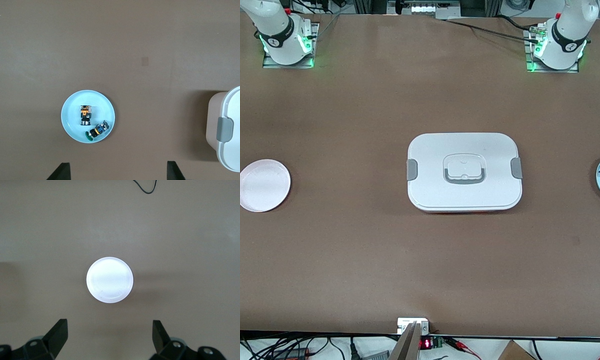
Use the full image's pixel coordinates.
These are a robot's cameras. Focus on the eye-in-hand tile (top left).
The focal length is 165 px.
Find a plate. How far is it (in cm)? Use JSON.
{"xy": [71, 114], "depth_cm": 57.8}
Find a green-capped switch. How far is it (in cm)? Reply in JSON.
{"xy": [96, 130], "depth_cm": 54.5}
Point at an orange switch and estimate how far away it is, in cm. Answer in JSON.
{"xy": [85, 115], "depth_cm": 53.9}
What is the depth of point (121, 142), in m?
0.587
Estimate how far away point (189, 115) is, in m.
0.576
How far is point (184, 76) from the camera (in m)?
0.563
